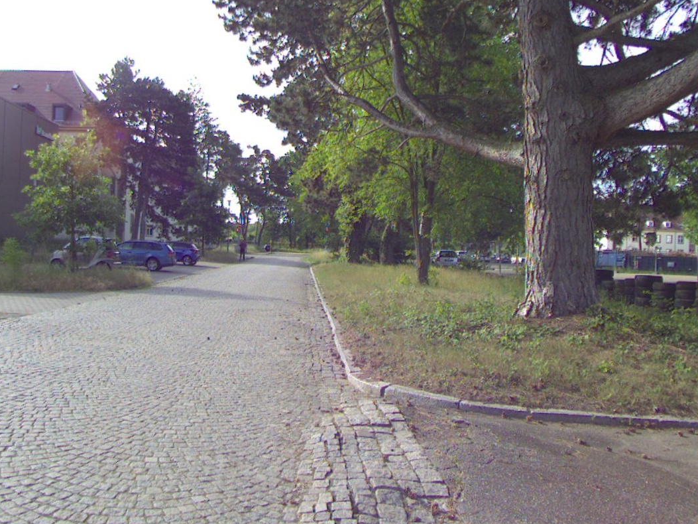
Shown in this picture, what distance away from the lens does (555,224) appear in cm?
990

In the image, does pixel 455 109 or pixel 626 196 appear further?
pixel 455 109

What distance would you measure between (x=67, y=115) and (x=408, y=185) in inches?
2059

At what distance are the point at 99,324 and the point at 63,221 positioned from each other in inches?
460

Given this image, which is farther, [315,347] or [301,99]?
[301,99]

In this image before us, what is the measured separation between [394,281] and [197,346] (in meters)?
11.4

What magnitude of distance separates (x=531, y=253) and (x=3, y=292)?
1178cm

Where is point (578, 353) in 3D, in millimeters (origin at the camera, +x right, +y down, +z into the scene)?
(2508, 978, 7839)

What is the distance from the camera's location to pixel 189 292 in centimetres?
1677

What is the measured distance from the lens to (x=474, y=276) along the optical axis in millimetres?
23677

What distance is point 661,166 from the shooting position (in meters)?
14.9

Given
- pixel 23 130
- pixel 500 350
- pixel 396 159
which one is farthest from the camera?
pixel 23 130

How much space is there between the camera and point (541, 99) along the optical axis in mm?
9932

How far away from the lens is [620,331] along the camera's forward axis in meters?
9.00

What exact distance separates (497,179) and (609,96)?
1926cm

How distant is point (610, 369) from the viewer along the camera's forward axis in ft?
23.9

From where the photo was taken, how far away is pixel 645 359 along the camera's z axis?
7.73 metres

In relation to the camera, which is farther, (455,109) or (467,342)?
(455,109)

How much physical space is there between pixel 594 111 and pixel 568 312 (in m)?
2.74

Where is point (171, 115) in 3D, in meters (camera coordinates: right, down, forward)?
(-16.84, -13.33, 59.92)

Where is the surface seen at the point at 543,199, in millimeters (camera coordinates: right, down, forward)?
(2730, -869, 9921)

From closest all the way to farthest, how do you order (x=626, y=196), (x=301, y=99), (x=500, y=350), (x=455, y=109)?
1. (x=500, y=350)
2. (x=301, y=99)
3. (x=626, y=196)
4. (x=455, y=109)

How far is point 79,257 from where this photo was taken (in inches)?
861
